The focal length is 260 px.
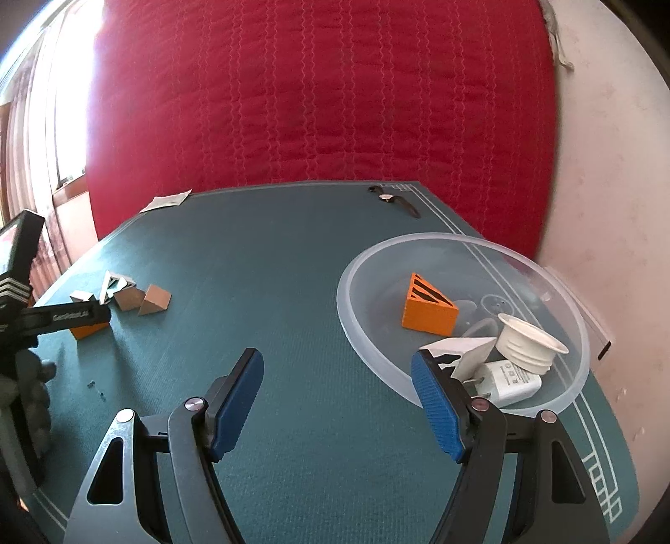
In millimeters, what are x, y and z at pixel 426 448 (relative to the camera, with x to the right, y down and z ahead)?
(53, 96, 121)

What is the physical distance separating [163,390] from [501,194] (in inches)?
33.89

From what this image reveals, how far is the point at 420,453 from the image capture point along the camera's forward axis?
0.119m

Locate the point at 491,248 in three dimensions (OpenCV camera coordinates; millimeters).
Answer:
(180, -40, 256)

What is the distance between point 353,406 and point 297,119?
25.79 inches

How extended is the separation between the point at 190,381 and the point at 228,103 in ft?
2.265

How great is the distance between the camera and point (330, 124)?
1.856 ft

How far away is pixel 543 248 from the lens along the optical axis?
695 millimetres

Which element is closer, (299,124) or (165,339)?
(165,339)

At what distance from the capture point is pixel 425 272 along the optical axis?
26.6 cm

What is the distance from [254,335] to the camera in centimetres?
20.2

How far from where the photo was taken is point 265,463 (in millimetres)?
116

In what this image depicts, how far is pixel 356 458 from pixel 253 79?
2.513ft

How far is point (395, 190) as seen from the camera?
55.2 centimetres

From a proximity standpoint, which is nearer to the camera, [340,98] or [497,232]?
[340,98]

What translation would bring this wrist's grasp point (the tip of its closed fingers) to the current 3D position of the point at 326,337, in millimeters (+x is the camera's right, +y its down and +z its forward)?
(-8, 6, 71)

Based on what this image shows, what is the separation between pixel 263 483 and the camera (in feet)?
0.344

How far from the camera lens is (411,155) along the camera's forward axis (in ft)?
1.962

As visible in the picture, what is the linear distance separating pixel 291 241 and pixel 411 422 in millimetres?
274

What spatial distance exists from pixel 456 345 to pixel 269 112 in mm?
676

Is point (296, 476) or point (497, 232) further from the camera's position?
point (497, 232)

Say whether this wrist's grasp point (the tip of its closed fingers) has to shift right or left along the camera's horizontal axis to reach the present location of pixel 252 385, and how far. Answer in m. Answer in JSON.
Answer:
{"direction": "left", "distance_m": 0.034}

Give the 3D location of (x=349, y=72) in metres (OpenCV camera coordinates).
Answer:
(0.036, -0.530, 0.484)

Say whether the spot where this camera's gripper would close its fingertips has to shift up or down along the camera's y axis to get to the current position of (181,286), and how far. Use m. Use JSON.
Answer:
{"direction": "up", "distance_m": 0.033}

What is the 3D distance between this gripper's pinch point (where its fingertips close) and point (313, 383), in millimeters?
49

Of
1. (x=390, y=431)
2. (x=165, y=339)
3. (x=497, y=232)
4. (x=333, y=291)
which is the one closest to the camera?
(x=390, y=431)

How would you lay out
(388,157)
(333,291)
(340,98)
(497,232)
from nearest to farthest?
(333,291) < (340,98) < (388,157) < (497,232)
